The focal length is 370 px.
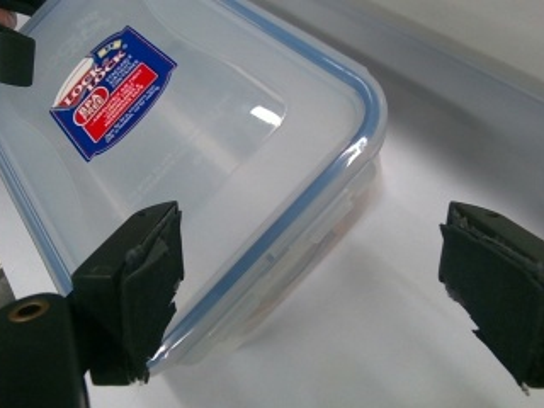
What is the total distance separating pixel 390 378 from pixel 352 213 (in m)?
0.07

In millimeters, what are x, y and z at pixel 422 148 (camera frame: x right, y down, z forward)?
(72, -26, 174)

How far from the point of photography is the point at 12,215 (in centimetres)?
25.2

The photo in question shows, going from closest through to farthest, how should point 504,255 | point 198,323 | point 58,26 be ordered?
point 504,255
point 198,323
point 58,26

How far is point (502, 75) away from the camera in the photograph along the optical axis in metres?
0.17

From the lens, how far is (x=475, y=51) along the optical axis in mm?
167

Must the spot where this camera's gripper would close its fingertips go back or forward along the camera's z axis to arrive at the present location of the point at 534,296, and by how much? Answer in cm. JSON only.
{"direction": "back", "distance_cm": 4.8}

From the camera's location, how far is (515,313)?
0.07m

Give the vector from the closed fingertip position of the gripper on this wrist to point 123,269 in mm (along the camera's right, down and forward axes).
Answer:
(-38, 5, -46)

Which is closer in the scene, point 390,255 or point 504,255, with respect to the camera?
point 504,255

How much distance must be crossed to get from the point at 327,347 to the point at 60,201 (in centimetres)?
13.0

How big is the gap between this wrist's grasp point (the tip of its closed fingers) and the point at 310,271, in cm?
6.6

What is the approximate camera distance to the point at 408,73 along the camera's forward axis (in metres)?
0.19

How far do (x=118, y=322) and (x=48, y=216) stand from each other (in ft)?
0.37

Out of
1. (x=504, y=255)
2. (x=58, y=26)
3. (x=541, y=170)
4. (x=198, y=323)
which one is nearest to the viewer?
(x=504, y=255)

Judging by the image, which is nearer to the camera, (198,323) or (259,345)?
(198,323)

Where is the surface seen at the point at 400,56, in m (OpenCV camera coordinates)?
(0.068, -0.078, 0.193)

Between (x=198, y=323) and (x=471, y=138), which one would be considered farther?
(x=471, y=138)

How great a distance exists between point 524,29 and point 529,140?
49mm

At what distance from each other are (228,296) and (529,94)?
0.16 meters

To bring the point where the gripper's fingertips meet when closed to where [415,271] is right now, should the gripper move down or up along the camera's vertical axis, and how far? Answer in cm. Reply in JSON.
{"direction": "down", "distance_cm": 2.3}

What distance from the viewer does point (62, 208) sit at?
156mm

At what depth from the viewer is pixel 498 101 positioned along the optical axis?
0.550 feet

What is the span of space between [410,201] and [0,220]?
26.3 centimetres

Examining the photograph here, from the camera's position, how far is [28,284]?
0.23 m

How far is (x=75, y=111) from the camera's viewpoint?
0.16 meters

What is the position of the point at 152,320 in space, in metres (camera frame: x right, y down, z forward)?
(-0.024, 0.023, 0.075)
